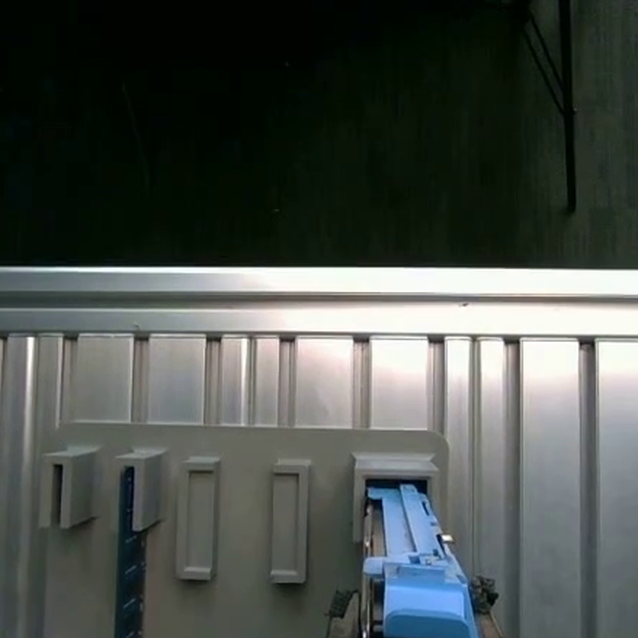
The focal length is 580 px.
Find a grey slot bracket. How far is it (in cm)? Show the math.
Location: (69, 471)
Opposite edges: (66, 528), (70, 450)
Size in the image = sqrt((70 - 66)^2 + (528 - 450)^2) = 78 px
Actual size ≈ 3.7 cm
Depth = focal length * actual size / size in the image = 580 * 3.7 / 78 = 27.5 cm
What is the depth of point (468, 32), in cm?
110.9
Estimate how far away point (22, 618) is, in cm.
29.9
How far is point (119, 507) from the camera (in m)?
0.269
